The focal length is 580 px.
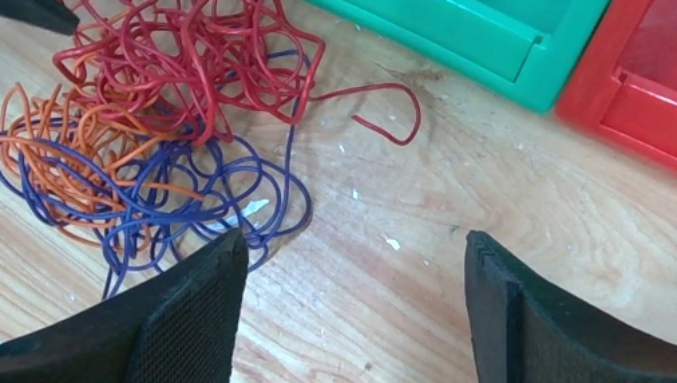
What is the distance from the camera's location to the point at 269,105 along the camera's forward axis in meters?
0.249

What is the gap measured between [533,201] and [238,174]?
127 millimetres

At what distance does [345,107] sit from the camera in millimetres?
250

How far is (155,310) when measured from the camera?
3.69 inches

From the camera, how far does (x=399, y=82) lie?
0.245 m

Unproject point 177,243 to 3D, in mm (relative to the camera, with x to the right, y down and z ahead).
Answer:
(-71, 23, 263)

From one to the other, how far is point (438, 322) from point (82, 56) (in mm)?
181

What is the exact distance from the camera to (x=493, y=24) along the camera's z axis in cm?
19.3

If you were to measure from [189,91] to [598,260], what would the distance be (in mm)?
181

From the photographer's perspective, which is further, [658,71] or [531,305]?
[658,71]

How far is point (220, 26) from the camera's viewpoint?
0.233 metres

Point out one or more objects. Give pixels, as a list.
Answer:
- cables (153,107)

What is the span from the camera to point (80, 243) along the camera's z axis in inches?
10.85

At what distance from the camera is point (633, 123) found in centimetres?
18.5

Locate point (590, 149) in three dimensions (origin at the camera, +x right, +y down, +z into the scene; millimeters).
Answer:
(101, -17, 223)

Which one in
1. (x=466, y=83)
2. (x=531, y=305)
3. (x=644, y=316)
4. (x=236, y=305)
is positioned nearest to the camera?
(x=531, y=305)

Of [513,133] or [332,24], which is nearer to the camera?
[513,133]

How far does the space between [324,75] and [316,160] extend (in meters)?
0.038
